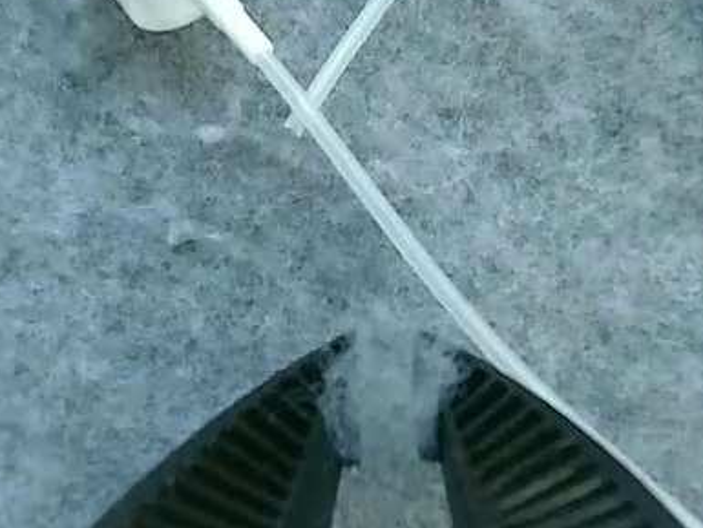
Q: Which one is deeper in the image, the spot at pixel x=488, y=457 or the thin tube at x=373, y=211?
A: The thin tube at x=373, y=211
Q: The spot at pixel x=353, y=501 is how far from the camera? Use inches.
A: 5.3 inches
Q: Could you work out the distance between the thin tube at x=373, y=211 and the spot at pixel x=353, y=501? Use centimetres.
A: 4.6 centimetres
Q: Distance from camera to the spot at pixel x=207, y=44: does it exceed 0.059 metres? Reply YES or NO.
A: YES
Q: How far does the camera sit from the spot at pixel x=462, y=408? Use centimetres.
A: 11.0 centimetres
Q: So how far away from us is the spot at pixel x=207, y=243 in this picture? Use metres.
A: 0.136 metres
